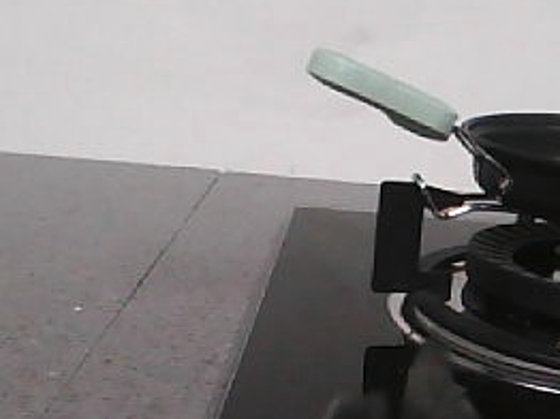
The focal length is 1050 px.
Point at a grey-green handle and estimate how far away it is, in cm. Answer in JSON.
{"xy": [407, 107], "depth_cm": 40.3}
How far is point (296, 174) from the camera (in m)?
0.745
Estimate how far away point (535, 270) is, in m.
0.469
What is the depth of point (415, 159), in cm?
74.4
